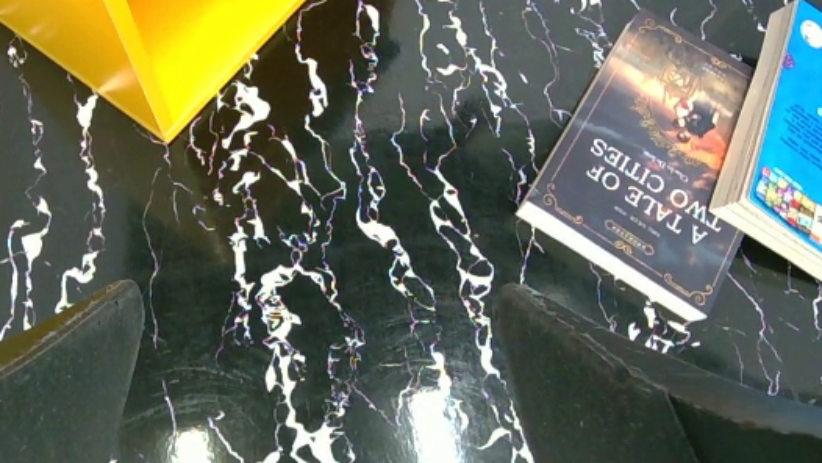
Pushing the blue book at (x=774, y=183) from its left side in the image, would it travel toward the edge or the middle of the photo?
the edge

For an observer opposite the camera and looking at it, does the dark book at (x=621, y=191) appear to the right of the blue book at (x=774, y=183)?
yes

